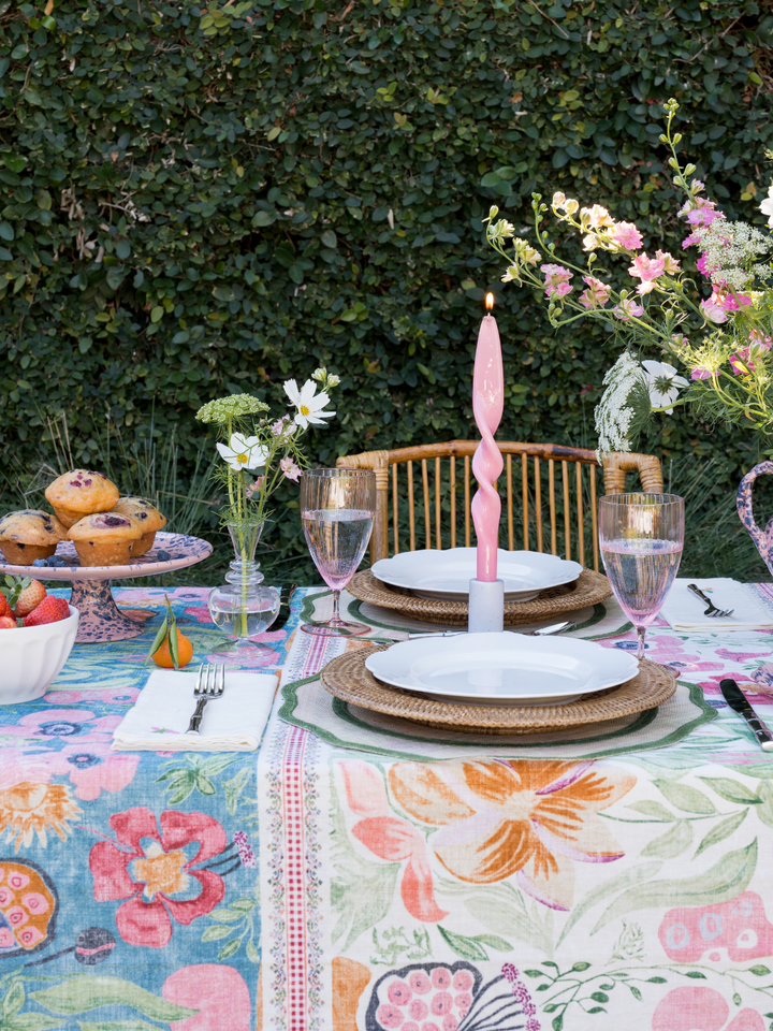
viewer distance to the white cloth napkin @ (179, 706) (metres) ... 1.53
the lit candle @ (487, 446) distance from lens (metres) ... 1.66
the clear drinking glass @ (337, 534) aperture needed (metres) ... 0.07
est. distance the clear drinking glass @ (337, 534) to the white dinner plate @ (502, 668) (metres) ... 0.24
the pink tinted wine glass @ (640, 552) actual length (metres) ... 0.16
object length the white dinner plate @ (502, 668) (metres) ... 0.26
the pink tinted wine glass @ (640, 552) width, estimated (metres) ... 0.08
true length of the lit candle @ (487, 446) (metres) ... 0.30
